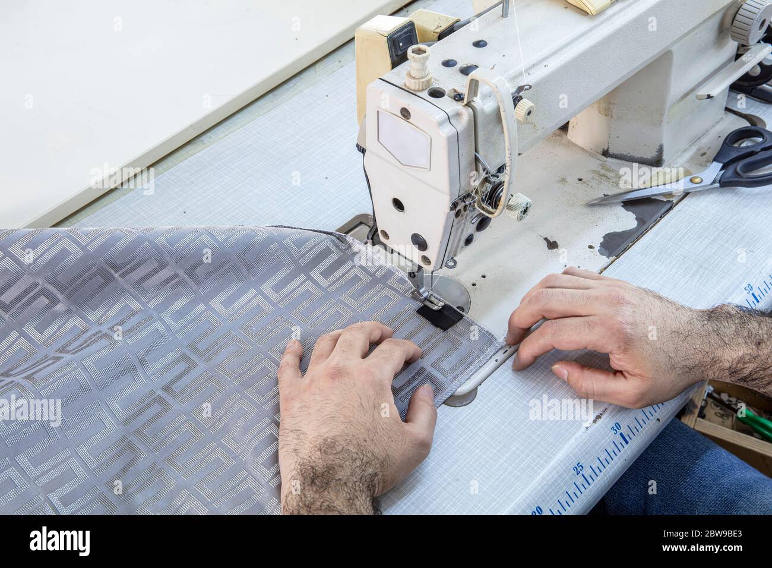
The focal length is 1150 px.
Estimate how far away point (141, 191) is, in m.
1.231
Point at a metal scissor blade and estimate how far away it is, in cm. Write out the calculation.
Pixel: (667, 188)
Edges: (587, 203), (718, 175)
Span in pixels = sqrt((718 - 587)^2 + (203 - 175)^2) = 134 px
Actual span: about 13.0 cm
Distance from the camera = focal length * actual span / span in pixels = 1150 * 13.0 / 134 = 111.6 cm
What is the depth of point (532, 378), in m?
0.973
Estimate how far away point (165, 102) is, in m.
1.369
